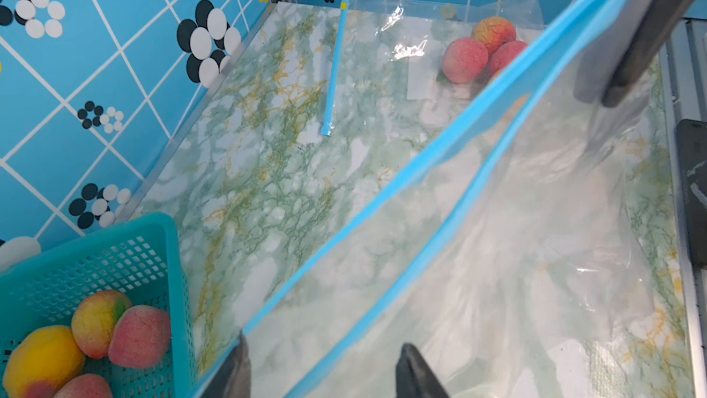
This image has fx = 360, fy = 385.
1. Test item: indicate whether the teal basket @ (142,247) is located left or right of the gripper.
Left
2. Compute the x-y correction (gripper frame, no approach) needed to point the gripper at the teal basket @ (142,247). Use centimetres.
Left 22.0 centimetres, then down 20.9 centimetres
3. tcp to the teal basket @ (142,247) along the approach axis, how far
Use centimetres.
29.6 centimetres
